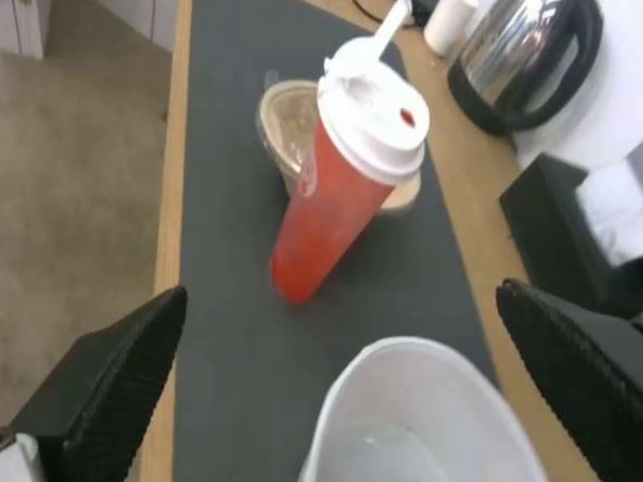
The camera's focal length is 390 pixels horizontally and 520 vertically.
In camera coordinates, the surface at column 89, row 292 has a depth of 103.7 cm.
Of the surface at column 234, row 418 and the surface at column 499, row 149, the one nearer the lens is the surface at column 234, row 418.
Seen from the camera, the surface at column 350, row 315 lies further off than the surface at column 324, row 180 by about 14.2 cm.
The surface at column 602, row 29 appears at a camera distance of 63.1 cm.
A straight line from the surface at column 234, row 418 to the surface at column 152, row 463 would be 7.0 cm long.
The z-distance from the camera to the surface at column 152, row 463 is 29.5 cm.
